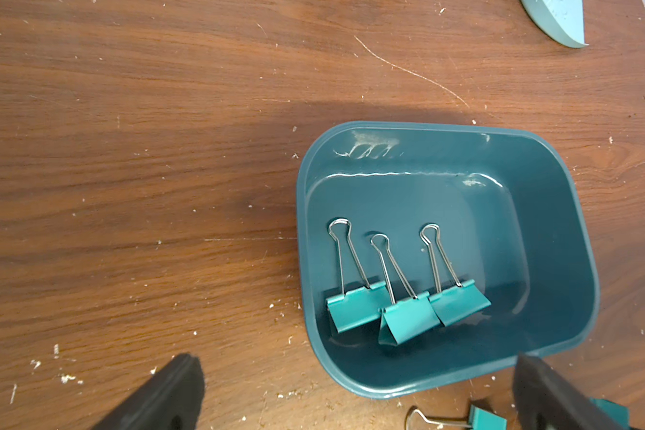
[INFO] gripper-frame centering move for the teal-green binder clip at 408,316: right by 2 in; down by 5 in
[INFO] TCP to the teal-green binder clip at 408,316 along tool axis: 4 in
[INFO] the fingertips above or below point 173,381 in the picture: above
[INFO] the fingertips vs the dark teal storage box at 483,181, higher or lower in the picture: lower
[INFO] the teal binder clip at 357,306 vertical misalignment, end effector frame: down by 4 in
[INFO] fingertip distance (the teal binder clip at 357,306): 6 in
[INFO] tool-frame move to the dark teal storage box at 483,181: right by 5 in; down by 3 in; forward by 9 in
